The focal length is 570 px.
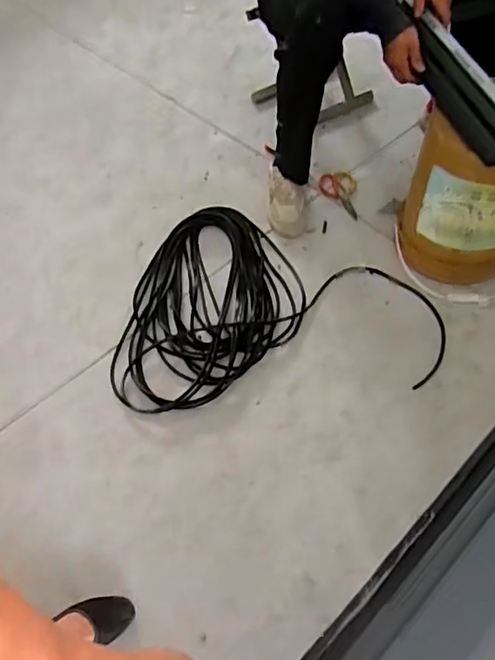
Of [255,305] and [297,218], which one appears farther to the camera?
[297,218]

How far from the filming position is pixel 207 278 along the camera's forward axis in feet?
4.906

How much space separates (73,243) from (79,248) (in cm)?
2.4

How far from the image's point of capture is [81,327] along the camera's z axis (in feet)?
4.599

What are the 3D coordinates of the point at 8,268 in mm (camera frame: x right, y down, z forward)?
(-644, -149, 1566)

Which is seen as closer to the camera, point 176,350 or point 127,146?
point 176,350

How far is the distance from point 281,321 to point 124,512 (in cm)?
57.5

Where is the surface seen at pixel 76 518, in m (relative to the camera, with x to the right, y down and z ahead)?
(-0.373, 0.414, 1.182)

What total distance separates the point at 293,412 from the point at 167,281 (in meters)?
0.492

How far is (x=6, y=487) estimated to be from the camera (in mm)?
1244

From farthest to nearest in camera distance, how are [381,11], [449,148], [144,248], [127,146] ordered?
1. [127,146]
2. [144,248]
3. [381,11]
4. [449,148]

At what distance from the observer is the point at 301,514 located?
110.7 cm

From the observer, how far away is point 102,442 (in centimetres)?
126.1

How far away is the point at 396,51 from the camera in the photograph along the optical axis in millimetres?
1297

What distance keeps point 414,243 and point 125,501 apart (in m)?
0.899

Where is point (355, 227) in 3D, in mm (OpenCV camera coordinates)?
(291, -263, 1609)

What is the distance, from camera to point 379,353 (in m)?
1.354

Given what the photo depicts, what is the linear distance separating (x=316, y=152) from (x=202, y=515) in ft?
3.757

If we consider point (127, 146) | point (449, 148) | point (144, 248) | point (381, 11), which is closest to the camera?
point (449, 148)

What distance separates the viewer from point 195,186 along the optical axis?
5.567ft

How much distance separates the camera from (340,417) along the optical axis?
1.252m

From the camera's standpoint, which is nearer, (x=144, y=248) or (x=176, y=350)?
(x=176, y=350)

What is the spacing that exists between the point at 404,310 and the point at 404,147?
627 millimetres
